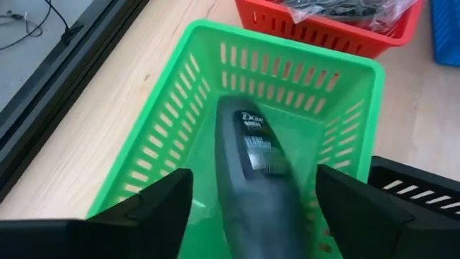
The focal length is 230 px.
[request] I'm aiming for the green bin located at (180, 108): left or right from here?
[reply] left
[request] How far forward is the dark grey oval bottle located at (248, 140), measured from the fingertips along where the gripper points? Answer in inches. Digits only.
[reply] 0.7
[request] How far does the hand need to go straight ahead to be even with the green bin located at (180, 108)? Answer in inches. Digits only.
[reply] 1.8
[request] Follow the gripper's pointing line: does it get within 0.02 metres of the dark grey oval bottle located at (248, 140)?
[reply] yep
